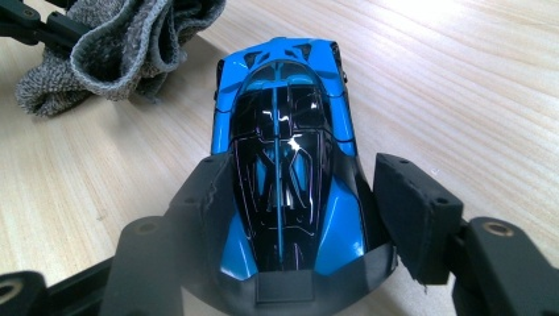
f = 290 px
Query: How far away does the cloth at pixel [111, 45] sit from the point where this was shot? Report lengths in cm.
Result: 15.8 cm
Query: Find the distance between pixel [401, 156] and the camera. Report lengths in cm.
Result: 13.6 cm
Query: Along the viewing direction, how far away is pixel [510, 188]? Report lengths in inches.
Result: 4.7 in
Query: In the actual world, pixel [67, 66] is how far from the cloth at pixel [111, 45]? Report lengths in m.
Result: 0.039 m
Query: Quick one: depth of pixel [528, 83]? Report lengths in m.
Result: 0.148 m
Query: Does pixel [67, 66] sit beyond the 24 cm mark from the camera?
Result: No
